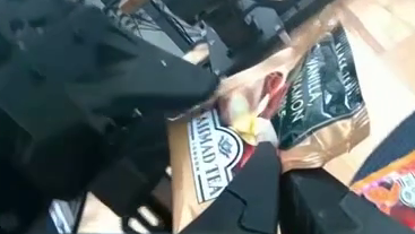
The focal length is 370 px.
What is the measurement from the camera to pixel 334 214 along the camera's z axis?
2.50 inches

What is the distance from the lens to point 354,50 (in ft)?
1.300

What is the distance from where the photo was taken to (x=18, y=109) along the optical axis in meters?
0.144

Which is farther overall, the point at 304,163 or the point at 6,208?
the point at 6,208

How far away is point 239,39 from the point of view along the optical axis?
518 millimetres

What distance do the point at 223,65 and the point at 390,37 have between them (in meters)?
0.238

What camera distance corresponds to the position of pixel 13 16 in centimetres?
15.1

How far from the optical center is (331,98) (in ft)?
0.312

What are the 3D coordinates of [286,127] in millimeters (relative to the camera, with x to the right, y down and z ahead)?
(23, 3, 103)

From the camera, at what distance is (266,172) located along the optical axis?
0.082 meters

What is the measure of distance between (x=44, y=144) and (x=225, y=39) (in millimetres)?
404

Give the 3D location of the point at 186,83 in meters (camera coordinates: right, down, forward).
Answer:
(-0.008, -0.013, 0.138)

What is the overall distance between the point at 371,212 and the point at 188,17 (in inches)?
17.94

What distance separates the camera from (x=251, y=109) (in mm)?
122

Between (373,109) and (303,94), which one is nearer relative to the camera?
(303,94)

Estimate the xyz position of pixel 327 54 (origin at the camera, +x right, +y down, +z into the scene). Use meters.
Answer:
(0.035, -0.018, 0.104)

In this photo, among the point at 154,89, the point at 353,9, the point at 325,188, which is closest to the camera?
the point at 325,188

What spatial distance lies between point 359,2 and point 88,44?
39.8 centimetres

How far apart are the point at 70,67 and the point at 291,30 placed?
418 mm

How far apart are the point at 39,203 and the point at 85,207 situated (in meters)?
0.456

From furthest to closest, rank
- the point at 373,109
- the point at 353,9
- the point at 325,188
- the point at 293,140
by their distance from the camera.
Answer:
the point at 353,9 > the point at 373,109 > the point at 293,140 > the point at 325,188

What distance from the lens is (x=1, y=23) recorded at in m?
0.148

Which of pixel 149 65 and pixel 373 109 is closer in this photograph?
pixel 149 65
